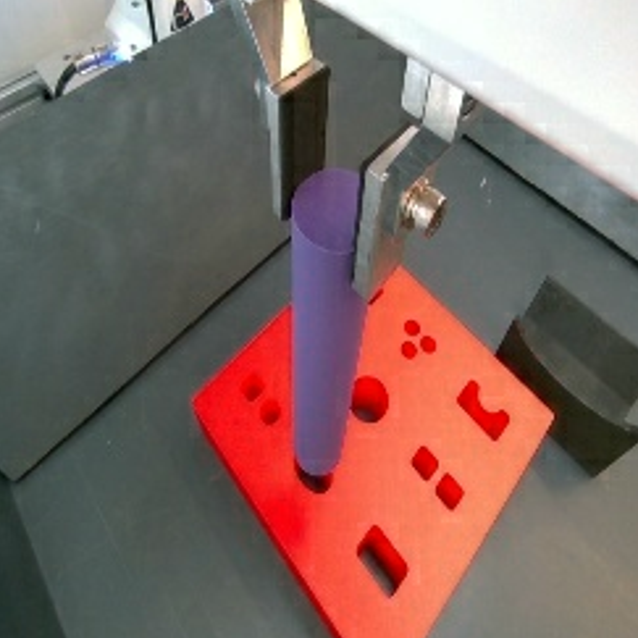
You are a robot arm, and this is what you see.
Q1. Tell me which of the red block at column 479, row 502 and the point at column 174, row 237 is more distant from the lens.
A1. point at column 174, row 237

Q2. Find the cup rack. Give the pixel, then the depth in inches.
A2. no cup rack visible

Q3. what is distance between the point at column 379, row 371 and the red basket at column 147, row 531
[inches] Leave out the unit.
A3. no red basket in view

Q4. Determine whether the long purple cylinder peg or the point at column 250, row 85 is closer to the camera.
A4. long purple cylinder peg

